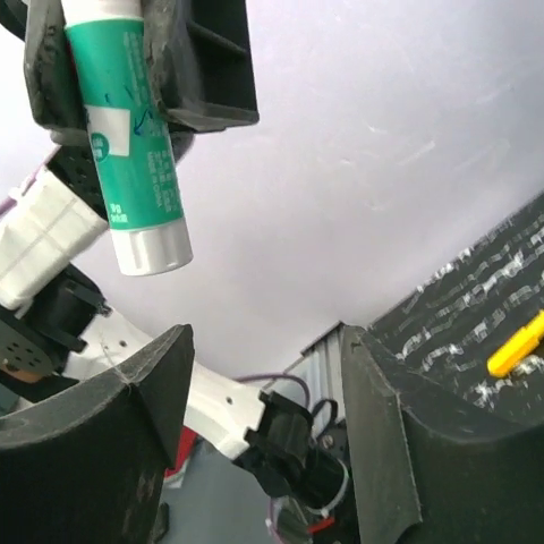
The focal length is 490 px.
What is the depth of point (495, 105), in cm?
65.7
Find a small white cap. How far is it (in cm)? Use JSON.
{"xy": [153, 249], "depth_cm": 11.4}
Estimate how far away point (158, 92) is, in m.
0.107
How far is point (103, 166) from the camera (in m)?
0.112
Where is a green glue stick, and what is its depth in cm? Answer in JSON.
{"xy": [130, 142], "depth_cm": 11.0}
